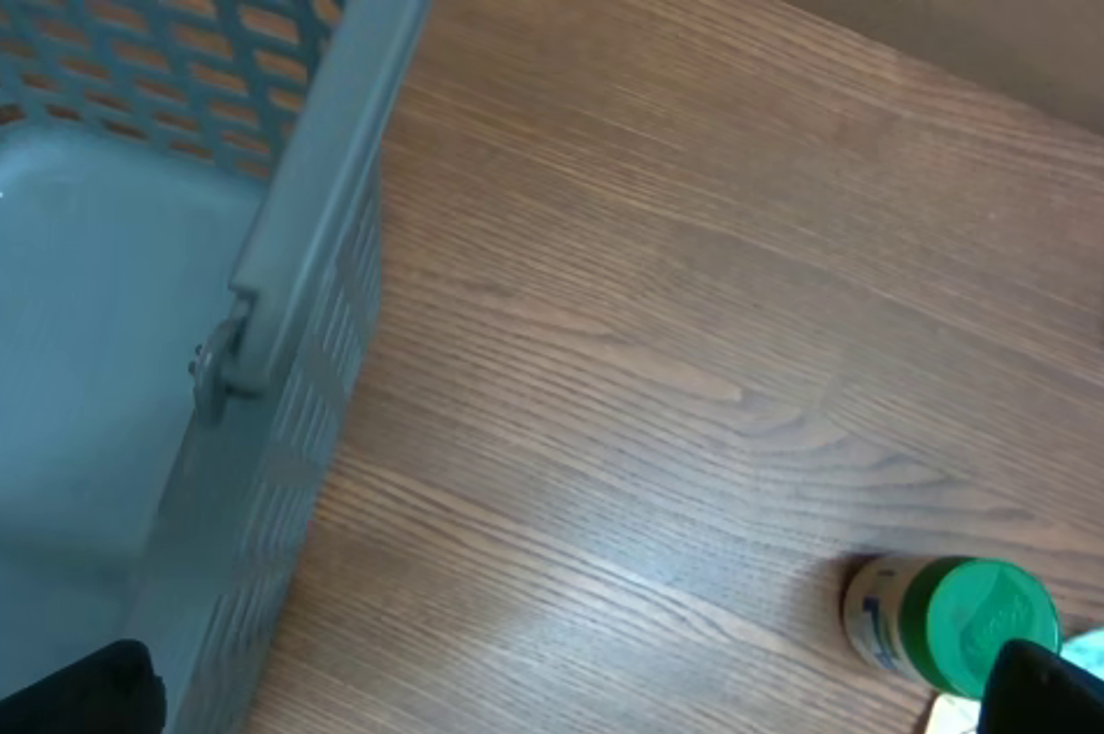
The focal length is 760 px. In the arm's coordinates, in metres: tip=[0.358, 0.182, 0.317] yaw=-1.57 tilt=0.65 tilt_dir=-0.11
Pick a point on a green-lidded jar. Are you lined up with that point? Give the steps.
Green-lidded jar: at (935, 607)
Going straight down, the gripper lands at: (479, 590)
Gap right in the picture ≈ 0.174 m
Gap up in the picture ≈ 0.000 m
Picture right, in the arm's axes = (cos(yaw), sin(yaw)) = (cos(-1.57), sin(-1.57)) = (0.001, -1.000)
Picture up, in the arm's axes = (-sin(yaw), cos(yaw)) = (1.000, 0.001)
Move = gap right × picture right + gap up × picture up = 0.174 × (0.001, -1.000) + 0.000 × (1.000, 0.001) = (0.000, -0.174) m
Goal = tip + move = (0.358, 0.182) + (0.000, -0.174) = (0.358, 0.008) m
Length of the move = √(0.000² + (-0.174)²) = 0.174 m
Lined up (within 0.02 m)? 0.174 ≥ 0.02, so no
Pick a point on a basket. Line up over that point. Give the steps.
Basket: at (82, 275)
Going straight down, the gripper lands at: (479, 590)
Gap right in the picture ≈ -0.223 m
Gap up in the picture ≈ 0.168 m
Picture right, in the arm's axes = (cos(yaw), sin(yaw)) = (cos(-1.57), sin(-1.57)) = (0.001, -1.000)
Picture up, in the arm's axes = (-sin(yaw), cos(yaw)) = (1.000, 0.001)
Move = gap right × picture right + gap up × picture up = -0.223 × (0.001, -1.000) + 0.168 × (1.000, 0.001) = (0.168, 0.223) m
Goal = tip + move = (0.358, 0.182) + (0.168, 0.223) = (0.526, 0.405) m
Length of the move = √(0.168² + 0.223²) = 0.279 m
Lined up to begin with (within 0.02 m)? 0.279 ≥ 0.02, so no
